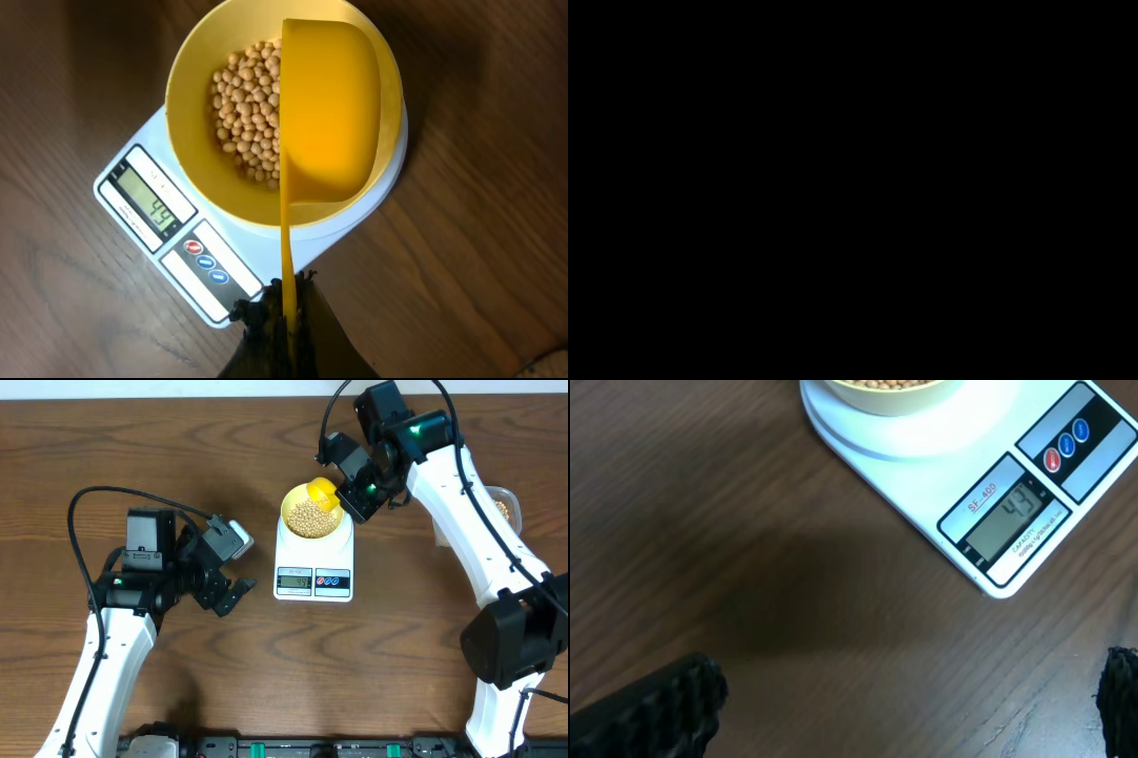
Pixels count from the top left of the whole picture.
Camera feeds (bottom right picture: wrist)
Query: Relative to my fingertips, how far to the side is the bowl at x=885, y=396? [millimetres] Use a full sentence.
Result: The left/right displacement of the bowl at x=885, y=396 relative to the tool tip is 14 millimetres to the left.
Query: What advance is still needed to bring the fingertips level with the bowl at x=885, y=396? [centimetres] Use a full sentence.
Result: The fingertips would draw level with the bowl at x=885, y=396 after a forward move of 13.7 centimetres.
